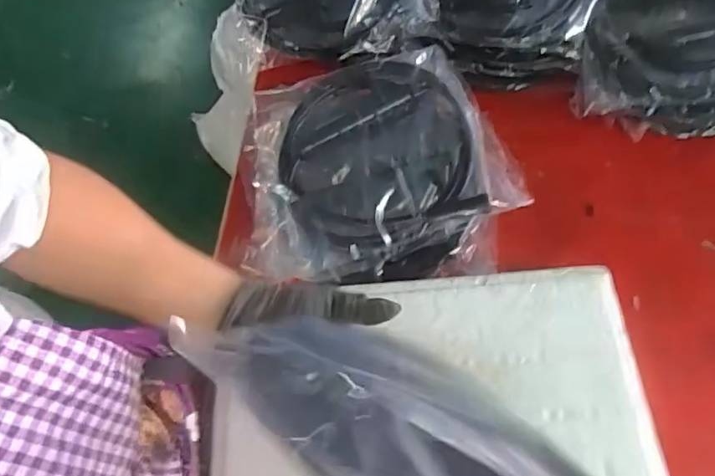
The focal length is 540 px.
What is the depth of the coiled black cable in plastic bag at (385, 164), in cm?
65.8
